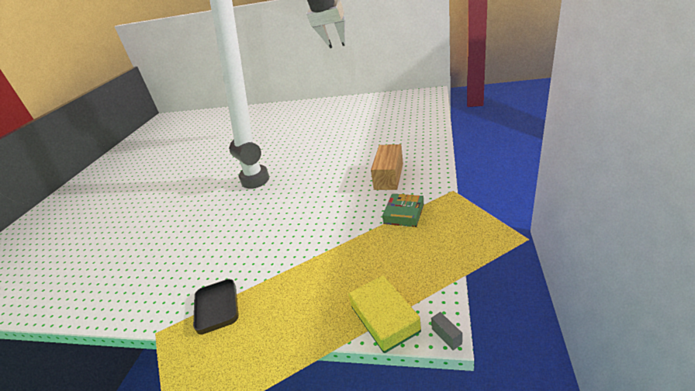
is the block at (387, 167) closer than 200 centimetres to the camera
Yes.
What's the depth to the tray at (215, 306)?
Looks like 72.5 centimetres.
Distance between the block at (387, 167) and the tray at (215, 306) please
Looks like 48.1 centimetres.
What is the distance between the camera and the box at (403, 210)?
I'd estimate 83.3 centimetres.
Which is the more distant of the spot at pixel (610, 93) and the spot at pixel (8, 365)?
the spot at pixel (8, 365)
